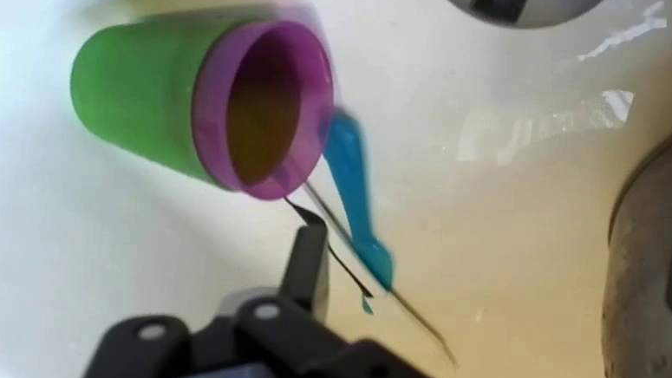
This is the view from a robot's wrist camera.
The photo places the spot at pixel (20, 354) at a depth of 329 millimetres.
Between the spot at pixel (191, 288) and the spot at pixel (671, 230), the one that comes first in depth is the spot at pixel (671, 230).
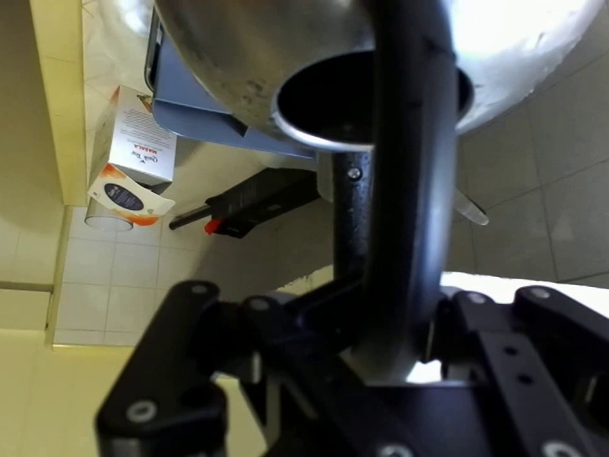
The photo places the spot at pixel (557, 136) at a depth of 535 millimetres.
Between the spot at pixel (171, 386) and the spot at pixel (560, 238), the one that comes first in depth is the spot at pixel (171, 386).
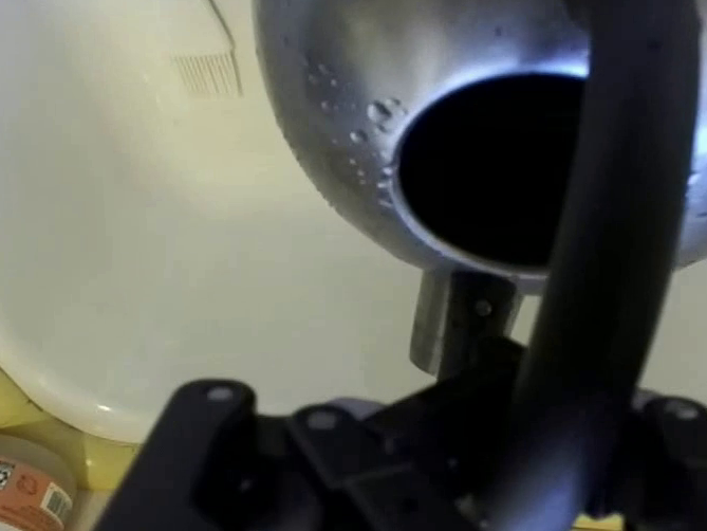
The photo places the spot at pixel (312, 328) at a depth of 415 millimetres.
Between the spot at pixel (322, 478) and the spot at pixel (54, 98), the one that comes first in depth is the spot at pixel (322, 478).
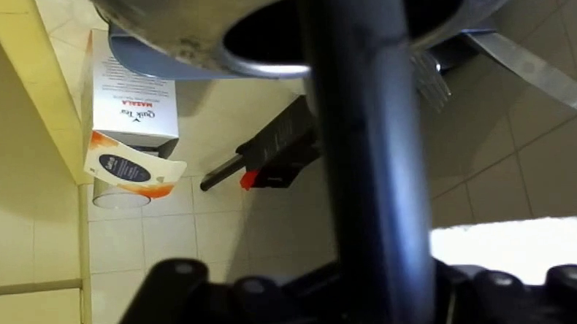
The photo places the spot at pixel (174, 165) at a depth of 618 millimetres.
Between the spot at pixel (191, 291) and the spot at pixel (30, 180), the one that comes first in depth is the spot at pixel (191, 291).
